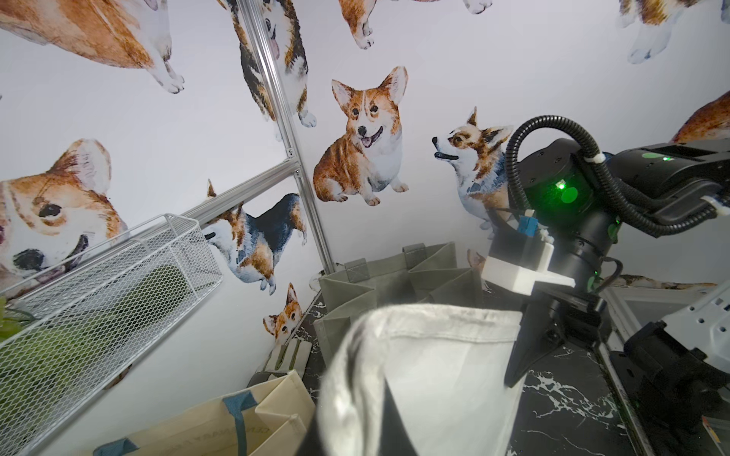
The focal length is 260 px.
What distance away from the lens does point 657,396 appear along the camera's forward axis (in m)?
0.399

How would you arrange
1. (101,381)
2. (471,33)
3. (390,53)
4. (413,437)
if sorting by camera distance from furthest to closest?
(390,53) → (471,33) → (101,381) → (413,437)

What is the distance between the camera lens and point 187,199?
0.528 meters

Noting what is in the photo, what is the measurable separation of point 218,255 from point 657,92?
95.4 centimetres

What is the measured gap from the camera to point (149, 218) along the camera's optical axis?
46.4 cm

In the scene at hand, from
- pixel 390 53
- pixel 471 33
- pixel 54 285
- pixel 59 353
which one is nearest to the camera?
pixel 59 353

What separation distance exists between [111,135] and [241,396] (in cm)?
44.0

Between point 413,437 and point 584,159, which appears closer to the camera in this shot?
point 413,437

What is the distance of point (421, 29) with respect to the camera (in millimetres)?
581

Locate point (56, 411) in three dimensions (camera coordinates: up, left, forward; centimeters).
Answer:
(-18.6, 31.6, 26.8)

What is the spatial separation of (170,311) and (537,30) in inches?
32.04

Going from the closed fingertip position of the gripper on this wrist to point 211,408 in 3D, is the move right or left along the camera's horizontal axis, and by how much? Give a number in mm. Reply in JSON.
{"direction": "left", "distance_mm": 195}

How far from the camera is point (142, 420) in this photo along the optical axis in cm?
43.3

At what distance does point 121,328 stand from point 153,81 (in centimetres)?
41.5

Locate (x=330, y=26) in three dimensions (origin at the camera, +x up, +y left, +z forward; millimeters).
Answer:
(463, 67, 644)

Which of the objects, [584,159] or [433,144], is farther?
[433,144]

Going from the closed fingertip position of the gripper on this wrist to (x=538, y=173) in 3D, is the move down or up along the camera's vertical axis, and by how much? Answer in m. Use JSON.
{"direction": "up", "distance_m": 0.097}

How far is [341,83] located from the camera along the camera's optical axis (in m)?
0.692

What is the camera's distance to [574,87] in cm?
53.0

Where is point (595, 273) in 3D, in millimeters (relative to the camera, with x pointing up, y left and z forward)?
(-49, -243, 260)

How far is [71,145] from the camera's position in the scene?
37.8 cm

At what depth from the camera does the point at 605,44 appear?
490 mm

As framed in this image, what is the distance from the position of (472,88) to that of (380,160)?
0.909 feet

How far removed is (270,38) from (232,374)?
32.25 inches

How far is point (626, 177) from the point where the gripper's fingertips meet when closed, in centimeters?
33.2

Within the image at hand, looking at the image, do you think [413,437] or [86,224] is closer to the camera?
[413,437]

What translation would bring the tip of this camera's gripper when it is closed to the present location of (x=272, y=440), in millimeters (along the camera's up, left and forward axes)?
(-184, 97, 197)
